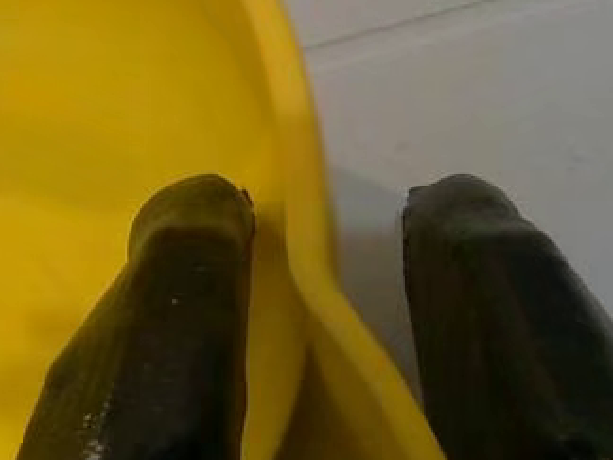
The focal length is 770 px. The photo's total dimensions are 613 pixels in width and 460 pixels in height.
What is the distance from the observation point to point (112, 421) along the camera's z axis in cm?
6.0

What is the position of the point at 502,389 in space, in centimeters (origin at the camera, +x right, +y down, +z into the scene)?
(1.6, 1.3, 6.6)

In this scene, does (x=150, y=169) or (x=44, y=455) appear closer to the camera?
(x=44, y=455)

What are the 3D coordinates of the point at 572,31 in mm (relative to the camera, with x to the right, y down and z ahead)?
(44, -33, 128)

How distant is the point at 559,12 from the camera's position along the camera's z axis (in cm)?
13.0

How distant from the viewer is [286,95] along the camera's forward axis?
80 mm

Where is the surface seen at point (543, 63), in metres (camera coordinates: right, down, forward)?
(0.039, -0.028, 0.127)

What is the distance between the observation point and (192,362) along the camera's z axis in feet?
0.210

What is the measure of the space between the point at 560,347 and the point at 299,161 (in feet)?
0.099

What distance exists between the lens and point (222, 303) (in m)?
0.069

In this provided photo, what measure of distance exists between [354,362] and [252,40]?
0.037 meters

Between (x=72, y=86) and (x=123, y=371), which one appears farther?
(x=72, y=86)

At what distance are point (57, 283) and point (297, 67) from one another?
2.57 inches

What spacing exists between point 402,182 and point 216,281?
6.0 cm

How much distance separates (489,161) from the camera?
0.404 ft

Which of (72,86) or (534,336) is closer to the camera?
(534,336)

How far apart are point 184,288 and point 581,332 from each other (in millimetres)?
34

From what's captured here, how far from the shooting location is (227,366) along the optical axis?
0.065m

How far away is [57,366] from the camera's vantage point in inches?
2.70

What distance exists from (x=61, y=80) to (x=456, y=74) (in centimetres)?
6.8

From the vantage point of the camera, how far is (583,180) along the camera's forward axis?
0.118 m
